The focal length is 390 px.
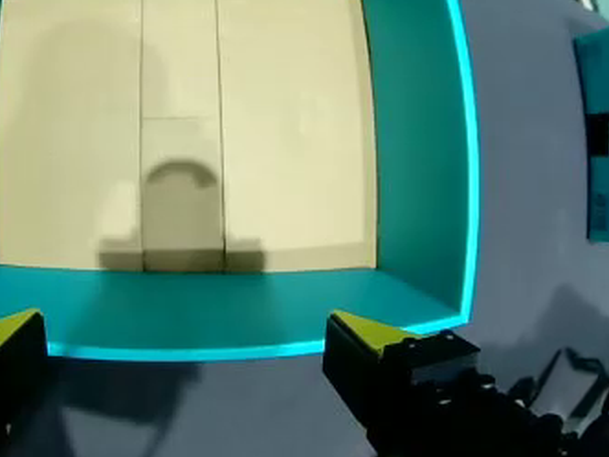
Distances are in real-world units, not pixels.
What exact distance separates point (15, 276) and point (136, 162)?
145 mm

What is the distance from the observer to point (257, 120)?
1.055 feet

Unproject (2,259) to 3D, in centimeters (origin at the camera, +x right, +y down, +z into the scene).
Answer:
(-26.4, 3.7, 27.1)

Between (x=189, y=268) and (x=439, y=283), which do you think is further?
(x=189, y=268)

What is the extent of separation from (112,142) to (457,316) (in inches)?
11.70

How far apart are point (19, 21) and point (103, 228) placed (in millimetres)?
213

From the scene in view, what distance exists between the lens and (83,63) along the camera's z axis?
10.60 inches

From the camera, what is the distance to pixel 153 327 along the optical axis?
213 mm

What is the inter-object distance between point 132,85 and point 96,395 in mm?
298

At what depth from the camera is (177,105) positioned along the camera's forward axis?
0.983ft

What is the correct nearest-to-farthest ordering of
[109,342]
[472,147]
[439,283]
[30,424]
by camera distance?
[109,342] → [472,147] → [439,283] → [30,424]

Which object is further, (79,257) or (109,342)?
(79,257)

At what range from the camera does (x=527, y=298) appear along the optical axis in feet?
1.502

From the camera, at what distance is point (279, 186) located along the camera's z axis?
0.335 meters

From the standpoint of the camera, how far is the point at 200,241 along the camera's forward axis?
321mm

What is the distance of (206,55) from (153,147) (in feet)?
0.302

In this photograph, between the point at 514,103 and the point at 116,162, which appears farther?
the point at 514,103

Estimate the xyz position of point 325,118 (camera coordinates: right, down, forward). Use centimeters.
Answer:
(2.1, -9.7, 33.9)

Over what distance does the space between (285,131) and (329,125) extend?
1.64 inches

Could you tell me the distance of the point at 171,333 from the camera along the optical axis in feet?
0.692

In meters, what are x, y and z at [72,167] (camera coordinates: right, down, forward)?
(-0.193, -0.048, 0.281)

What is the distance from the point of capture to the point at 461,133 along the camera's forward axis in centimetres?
23.6

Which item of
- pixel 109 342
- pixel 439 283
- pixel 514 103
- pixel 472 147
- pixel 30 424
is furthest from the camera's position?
pixel 514 103
